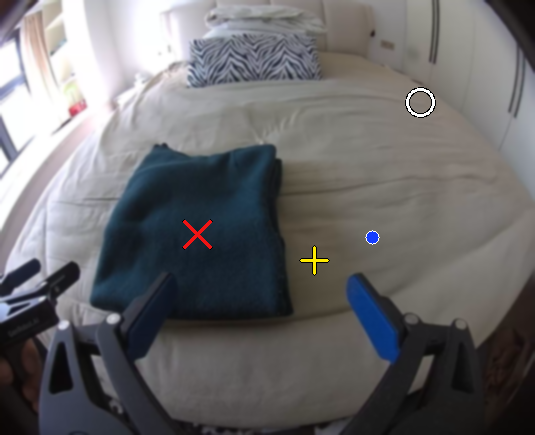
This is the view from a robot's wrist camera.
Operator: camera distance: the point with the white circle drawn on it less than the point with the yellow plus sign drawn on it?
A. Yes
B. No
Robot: B
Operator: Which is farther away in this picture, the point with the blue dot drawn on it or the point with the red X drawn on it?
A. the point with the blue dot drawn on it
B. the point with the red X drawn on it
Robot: A
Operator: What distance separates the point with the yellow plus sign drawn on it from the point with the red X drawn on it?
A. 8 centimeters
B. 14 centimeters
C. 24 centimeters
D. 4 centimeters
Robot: B
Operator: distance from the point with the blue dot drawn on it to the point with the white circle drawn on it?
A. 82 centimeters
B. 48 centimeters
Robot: A
